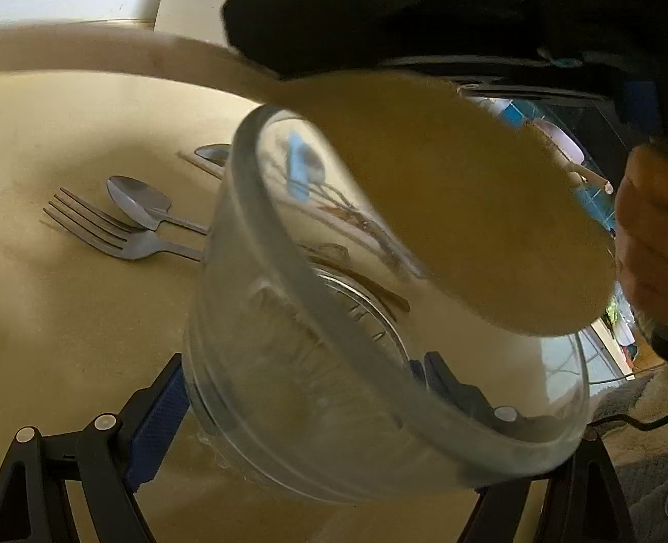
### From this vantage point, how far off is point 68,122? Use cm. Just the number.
16

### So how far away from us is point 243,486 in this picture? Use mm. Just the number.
94

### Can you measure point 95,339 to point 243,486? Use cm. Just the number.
8

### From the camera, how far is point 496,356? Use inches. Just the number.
10

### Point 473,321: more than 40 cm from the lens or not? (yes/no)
No

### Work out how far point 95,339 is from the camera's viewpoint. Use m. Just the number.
0.10

